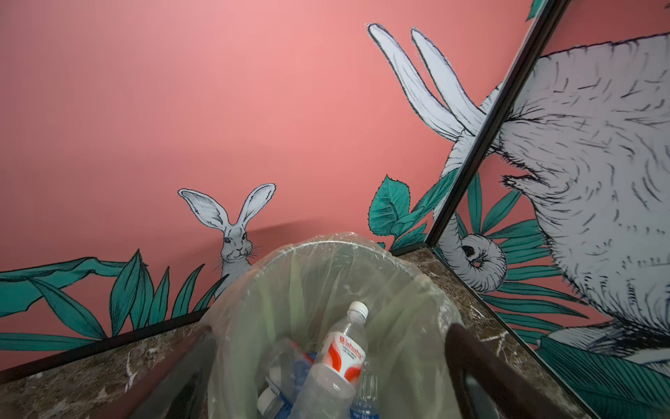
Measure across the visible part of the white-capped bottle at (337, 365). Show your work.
True span ≈ 5.9 cm
Opposite edges: (317, 356), (359, 375)
Span in pixels = √((359 - 317)² + (375 - 356)²) = 46 px
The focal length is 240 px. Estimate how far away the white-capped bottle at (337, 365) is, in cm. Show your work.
Distance from the camera = focal length × true span / span in pixels = 240 × 5.9 / 46 = 30.8 cm
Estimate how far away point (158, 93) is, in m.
0.318
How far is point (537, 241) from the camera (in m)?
0.595
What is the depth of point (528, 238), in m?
0.611
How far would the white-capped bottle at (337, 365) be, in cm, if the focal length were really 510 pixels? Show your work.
Distance from the camera = focal length × true span / span in pixels = 510 × 5.9 / 46 = 65.4 cm
